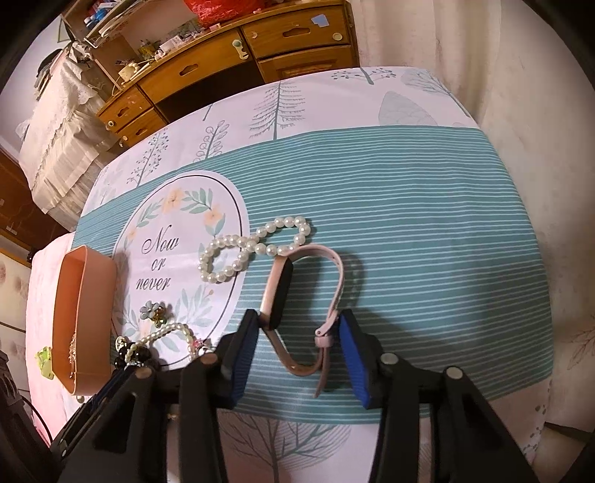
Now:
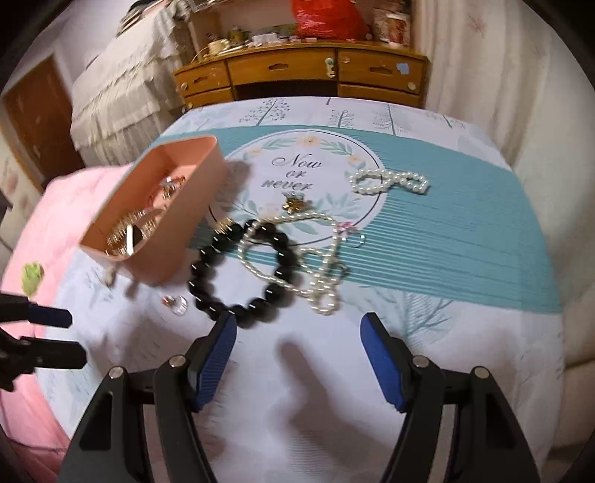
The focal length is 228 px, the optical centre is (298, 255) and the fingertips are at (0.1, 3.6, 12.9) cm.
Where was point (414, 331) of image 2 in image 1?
[284, 456]
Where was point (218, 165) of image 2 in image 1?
[102, 272]
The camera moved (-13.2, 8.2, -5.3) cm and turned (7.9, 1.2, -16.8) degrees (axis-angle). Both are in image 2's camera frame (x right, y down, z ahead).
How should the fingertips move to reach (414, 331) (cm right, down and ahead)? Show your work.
Same point in image 1: (284, 456)
Lens distortion: too large to triangulate
Depth ~ 13.9 cm
Right of the camera ~ 8.1 cm
Down from the camera ~ 5.3 cm
From the fingertips = (right, down, depth) - fingertips = (8.1, 5.3, 13.9) - (0.1, 3.6, 12.9) = (8.0, 1.7, 1.0) cm
If I closed now, would that point be between the fingertips? no
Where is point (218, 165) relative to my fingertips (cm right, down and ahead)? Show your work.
Same point in image 1: (102, 272)
Lens distortion: too large to triangulate
Depth ~ 22.5 cm
Right of the camera ~ -8.7 cm
Down from the camera ~ -9.9 cm
From the fingertips = (right, down, depth) - fingertips = (-8.7, -9.9, 22.5) - (0.1, 3.6, 12.9) = (-8.8, -13.5, 9.6) cm
If I closed now, would that point be between the fingertips? no
